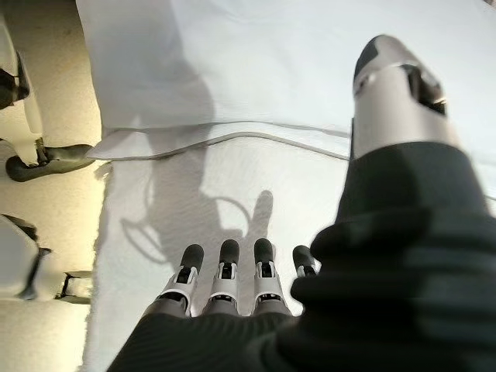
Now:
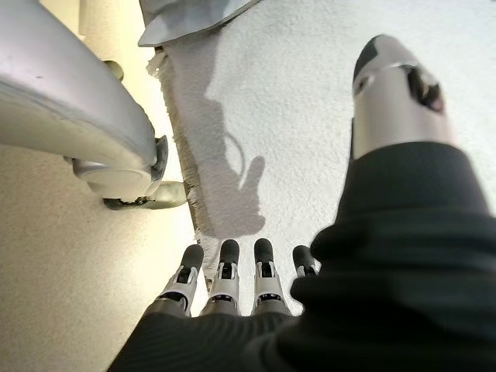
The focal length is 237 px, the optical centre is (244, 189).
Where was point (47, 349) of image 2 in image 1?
out of view
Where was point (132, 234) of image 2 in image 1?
[26, 335]
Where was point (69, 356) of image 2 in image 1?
out of view
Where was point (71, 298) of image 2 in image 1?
out of view
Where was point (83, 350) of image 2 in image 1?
out of view
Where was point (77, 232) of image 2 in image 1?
out of view
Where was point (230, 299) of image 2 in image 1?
on the gripper
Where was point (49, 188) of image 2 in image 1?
out of view
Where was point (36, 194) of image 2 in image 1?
out of view
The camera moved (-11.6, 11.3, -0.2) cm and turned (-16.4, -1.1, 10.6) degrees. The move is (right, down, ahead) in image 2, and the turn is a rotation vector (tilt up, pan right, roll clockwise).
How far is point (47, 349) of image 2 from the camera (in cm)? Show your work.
In image 1: out of view, so can't triangulate
Depth by eye ≈ 47.9 cm
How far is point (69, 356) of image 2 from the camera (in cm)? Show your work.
In image 1: out of view, so can't triangulate
Depth by eye ≈ 47.6 cm
